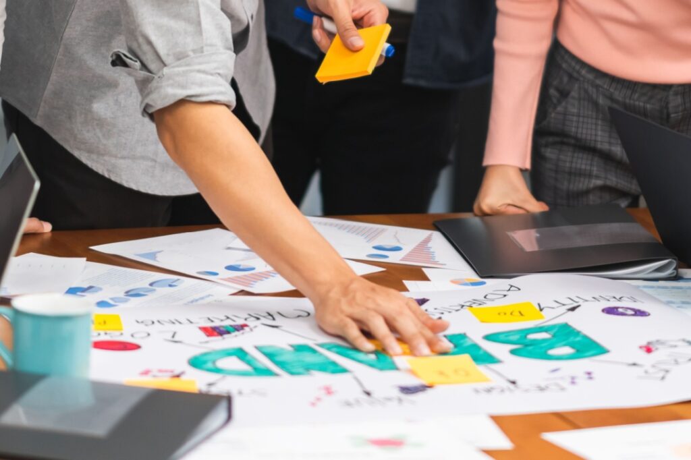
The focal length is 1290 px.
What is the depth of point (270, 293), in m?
1.248
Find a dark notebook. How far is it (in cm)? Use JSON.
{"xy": [561, 243], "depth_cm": 137.2}
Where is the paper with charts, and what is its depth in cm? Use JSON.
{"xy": [211, 260], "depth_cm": 134.0}
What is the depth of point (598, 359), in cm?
110.6
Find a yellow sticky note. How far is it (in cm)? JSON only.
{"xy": [447, 369], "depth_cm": 107.9}
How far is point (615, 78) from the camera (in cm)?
152.6
